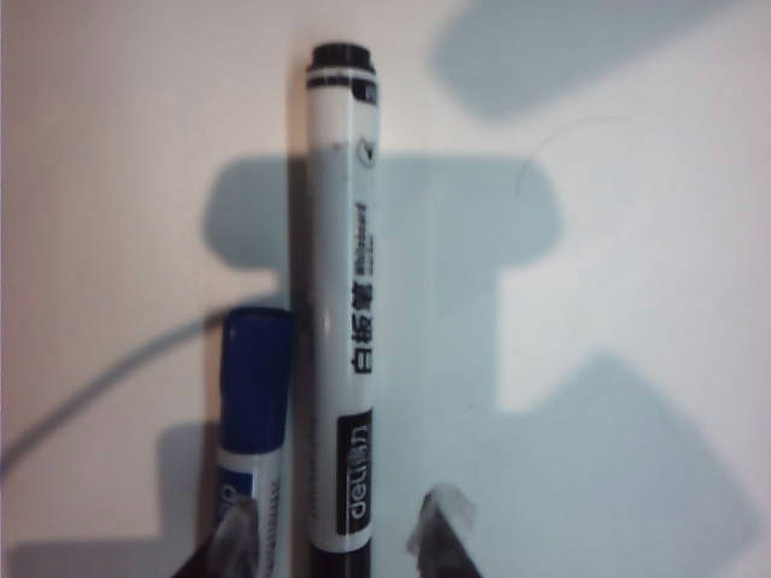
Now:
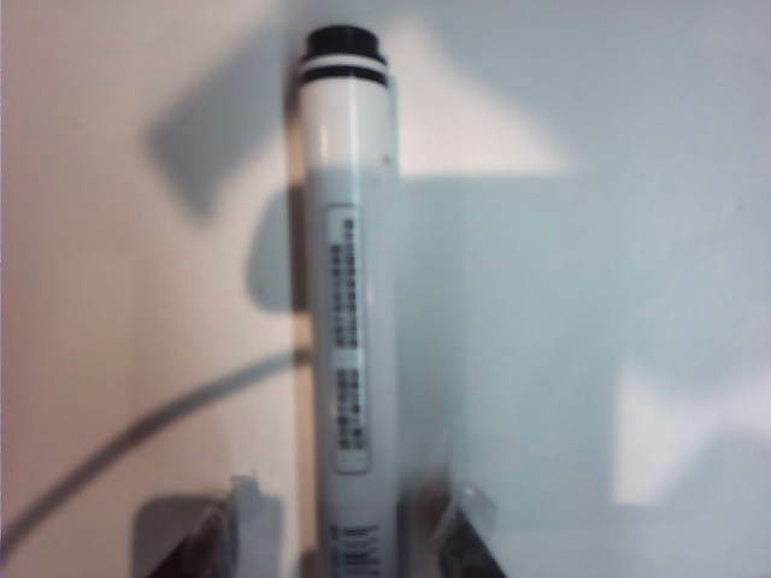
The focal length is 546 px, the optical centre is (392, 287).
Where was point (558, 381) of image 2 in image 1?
out of view
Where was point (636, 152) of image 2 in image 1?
out of view
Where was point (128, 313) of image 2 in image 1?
out of view
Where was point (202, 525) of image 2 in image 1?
on the gripper
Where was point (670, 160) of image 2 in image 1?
out of view
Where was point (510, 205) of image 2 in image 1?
out of view
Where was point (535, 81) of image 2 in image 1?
out of view
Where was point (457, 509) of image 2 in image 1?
on the gripper
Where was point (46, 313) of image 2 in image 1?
out of view
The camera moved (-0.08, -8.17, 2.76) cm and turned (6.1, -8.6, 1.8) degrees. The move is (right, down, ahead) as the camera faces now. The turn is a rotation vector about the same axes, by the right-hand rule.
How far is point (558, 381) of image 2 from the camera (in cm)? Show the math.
In image 1: out of view, so can't triangulate
Estimated depth ≈ 10.1 cm
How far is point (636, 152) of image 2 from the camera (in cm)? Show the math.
In image 1: out of view, so can't triangulate
Estimated depth ≈ 9.8 cm
